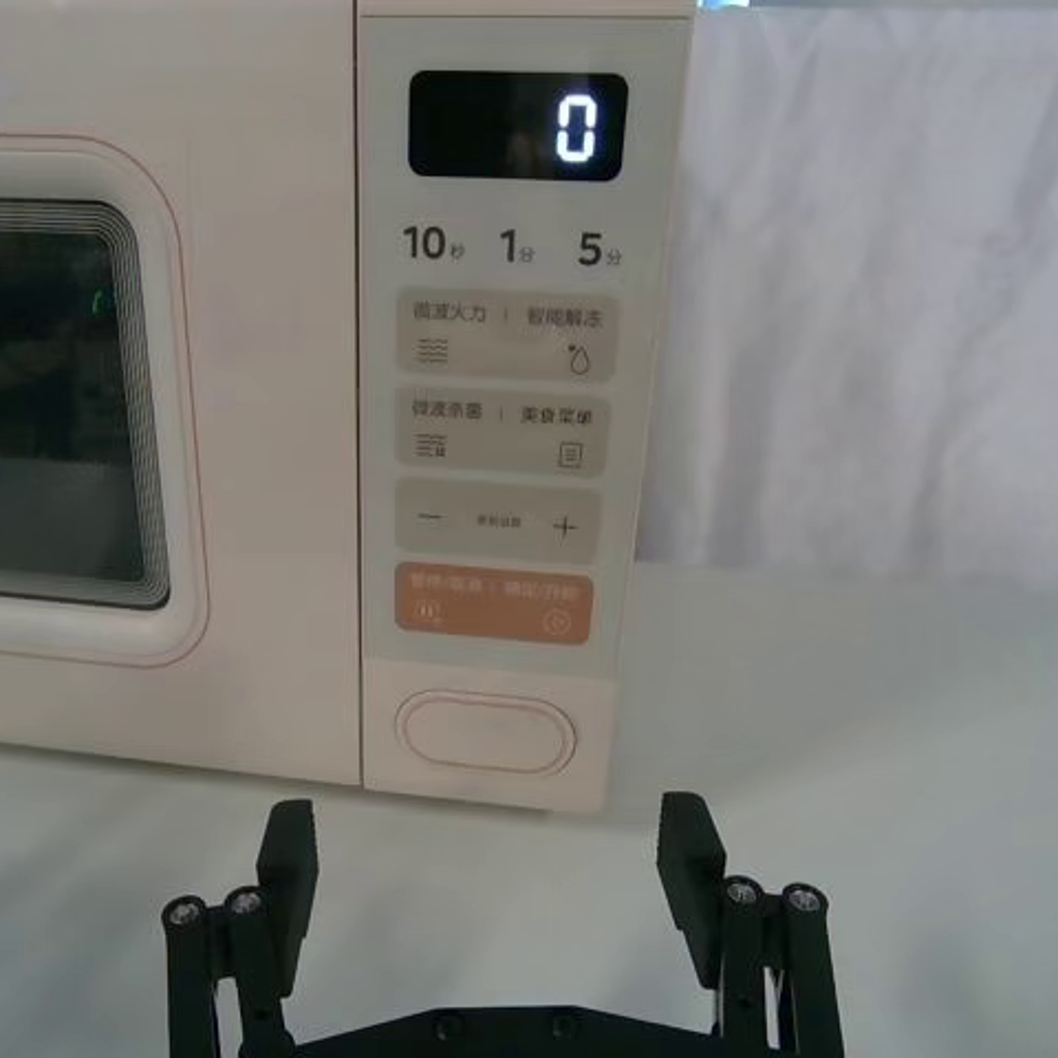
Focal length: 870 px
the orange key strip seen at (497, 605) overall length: 2.3 inches.
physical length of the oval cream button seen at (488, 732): 2.3 inches.
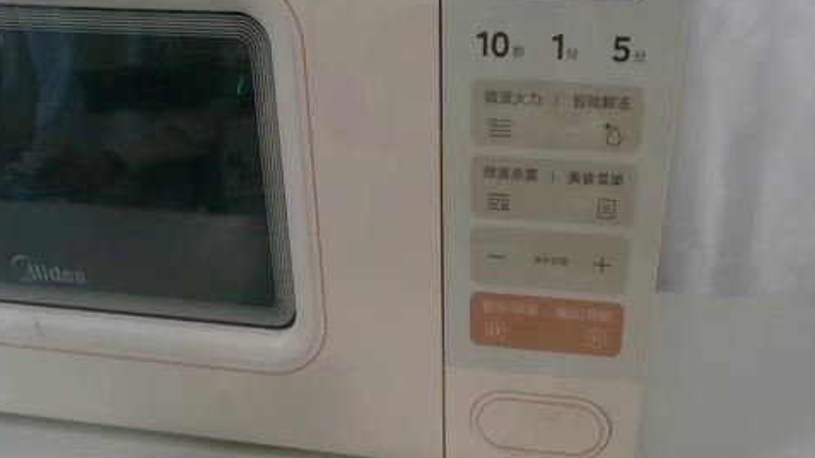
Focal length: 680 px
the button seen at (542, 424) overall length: 2.3 inches.
